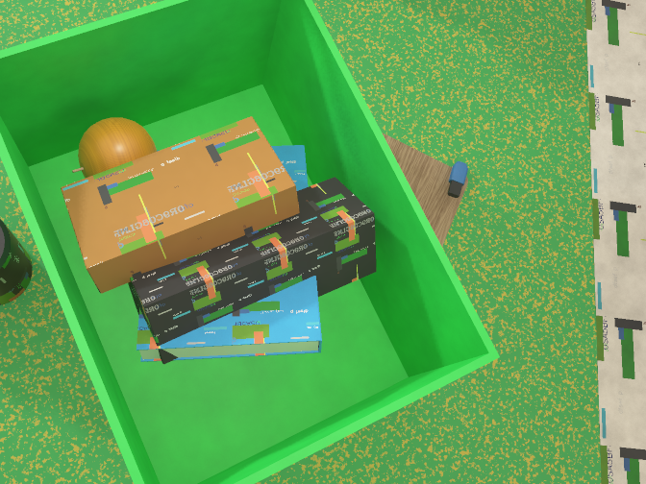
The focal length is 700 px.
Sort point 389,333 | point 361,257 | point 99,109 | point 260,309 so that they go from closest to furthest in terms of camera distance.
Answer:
point 260,309 < point 361,257 < point 99,109 < point 389,333

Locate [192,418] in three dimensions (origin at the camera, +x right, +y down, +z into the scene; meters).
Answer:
(-0.136, 0.184, 0.729)

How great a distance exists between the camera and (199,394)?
2.419 feet

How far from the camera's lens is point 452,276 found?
1.947 feet

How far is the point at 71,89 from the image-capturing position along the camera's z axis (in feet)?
2.180

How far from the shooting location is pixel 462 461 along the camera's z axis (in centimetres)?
77.5

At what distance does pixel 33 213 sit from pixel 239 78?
34.0 centimetres

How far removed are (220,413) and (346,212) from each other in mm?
264

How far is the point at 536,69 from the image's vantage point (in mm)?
937

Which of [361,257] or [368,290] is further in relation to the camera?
[368,290]

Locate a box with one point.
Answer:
(261, 264)

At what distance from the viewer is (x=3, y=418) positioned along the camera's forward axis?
2.291 feet

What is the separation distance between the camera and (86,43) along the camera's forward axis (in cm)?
60.7

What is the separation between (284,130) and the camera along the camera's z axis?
0.840m

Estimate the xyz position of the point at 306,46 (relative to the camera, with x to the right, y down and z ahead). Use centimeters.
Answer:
(-1.6, -18.9, 67.9)

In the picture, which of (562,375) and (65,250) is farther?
(562,375)

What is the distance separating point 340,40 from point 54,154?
14.84 inches

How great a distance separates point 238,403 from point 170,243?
0.784ft

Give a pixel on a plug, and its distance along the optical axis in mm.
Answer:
(457, 179), 855 mm
